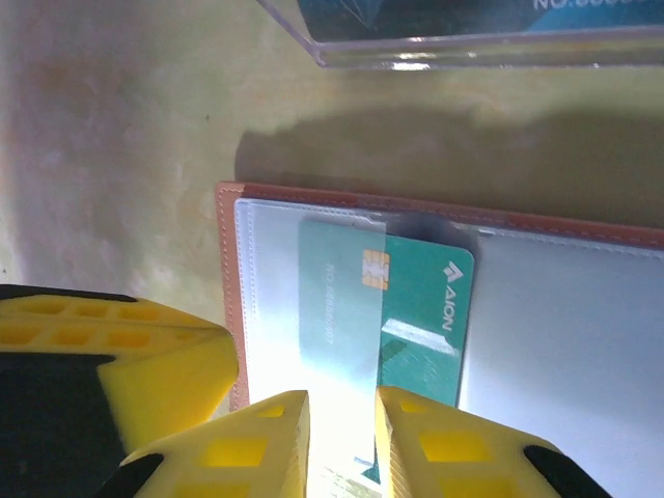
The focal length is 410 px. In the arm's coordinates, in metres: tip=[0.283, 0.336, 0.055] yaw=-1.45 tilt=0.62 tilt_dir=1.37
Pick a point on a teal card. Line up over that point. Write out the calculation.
Teal card: pixel (425, 322)
Going straight down, the gripper lands at: (403, 349)
Gap right in the image ~ 0.007 m
Gap up in the image ~ 0.011 m
Image right, in the arm's axes = (cos(yaw), sin(yaw)) = (cos(-1.45), sin(-1.45)) = (0.121, -0.993)
Image up, in the arm's axes = (-sin(yaw), cos(yaw)) = (0.993, 0.121)
Move = gap right * image right + gap up * image up = 0.007 * (0.121, -0.993) + 0.011 * (0.993, 0.121) = (0.012, -0.006) m
Target = tip + move = (0.283, 0.336) + (0.012, -0.006) = (0.295, 0.330) m
Length of the move = sqrt(0.012**2 + (-0.006)**2) = 0.013 m
Lined up before moving (within 0.02 m)? 0.013 < 0.02, so yes
